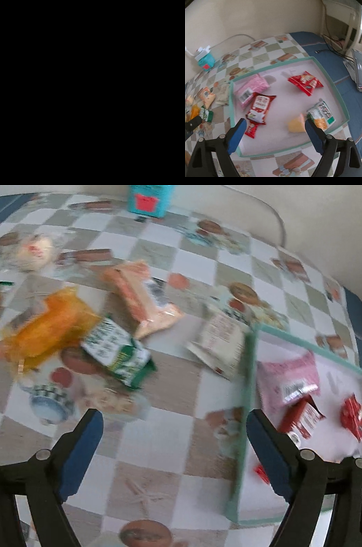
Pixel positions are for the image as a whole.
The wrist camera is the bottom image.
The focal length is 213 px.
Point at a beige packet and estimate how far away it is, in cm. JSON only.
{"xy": [219, 341], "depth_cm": 23.6}
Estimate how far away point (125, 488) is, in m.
0.17
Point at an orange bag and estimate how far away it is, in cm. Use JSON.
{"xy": [50, 325], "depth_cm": 18.0}
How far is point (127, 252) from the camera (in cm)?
28.7
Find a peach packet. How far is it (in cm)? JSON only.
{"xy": [143, 297], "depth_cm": 22.0}
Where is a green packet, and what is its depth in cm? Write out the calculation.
Pixel: (119, 356)
Edges: (91, 329), (144, 374)
Size in the image = √((144 - 91)² + (374 - 329)²) = 70 px
Physical size ≈ 7.0 cm
Depth = focal length · physical size / size in the image = 213 · 7.0 / 70 = 21.3 cm
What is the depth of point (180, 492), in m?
0.18
